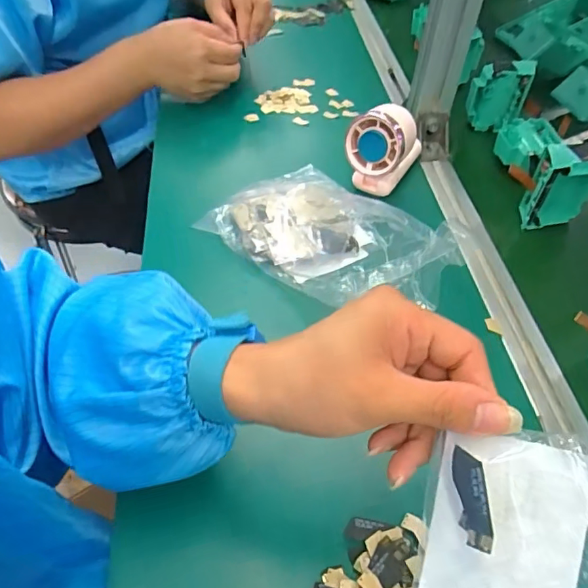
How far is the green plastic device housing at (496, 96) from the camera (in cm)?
62.3
